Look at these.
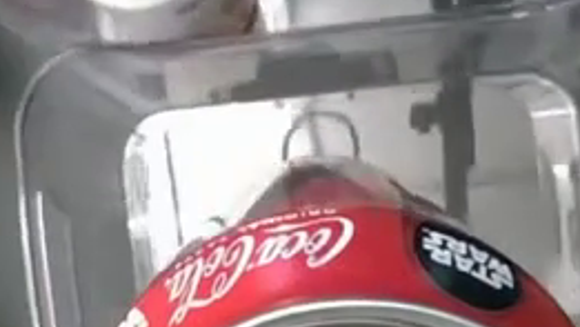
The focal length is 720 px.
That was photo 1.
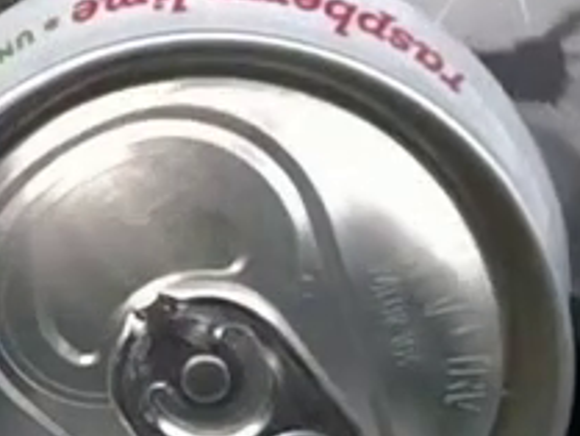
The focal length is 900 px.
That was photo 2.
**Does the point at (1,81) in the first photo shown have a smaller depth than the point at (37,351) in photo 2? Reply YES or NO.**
NO

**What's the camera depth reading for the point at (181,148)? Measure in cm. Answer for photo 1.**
37.3 centimeters

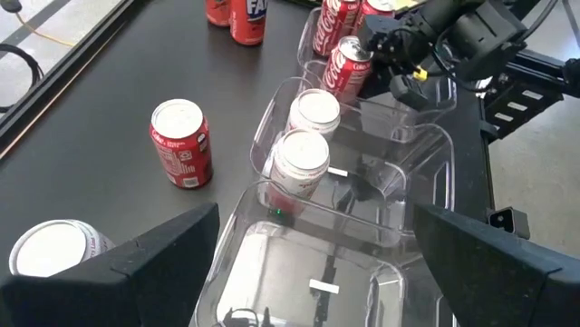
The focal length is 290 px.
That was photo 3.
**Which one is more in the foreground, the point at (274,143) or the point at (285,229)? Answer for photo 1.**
the point at (285,229)

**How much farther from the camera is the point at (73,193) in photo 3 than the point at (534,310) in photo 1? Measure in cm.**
31.4 centimeters

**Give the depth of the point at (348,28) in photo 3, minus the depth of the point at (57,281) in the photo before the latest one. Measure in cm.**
48.5 centimeters

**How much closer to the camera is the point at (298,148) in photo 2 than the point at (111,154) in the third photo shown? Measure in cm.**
35.2 centimeters

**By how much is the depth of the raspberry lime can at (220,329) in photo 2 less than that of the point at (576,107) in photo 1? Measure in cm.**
28.7 centimeters

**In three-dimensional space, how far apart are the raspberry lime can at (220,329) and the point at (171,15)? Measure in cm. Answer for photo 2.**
2.6 centimeters

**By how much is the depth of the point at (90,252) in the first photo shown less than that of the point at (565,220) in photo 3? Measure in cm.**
111.4 centimeters

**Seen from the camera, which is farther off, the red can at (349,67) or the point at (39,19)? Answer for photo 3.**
the point at (39,19)

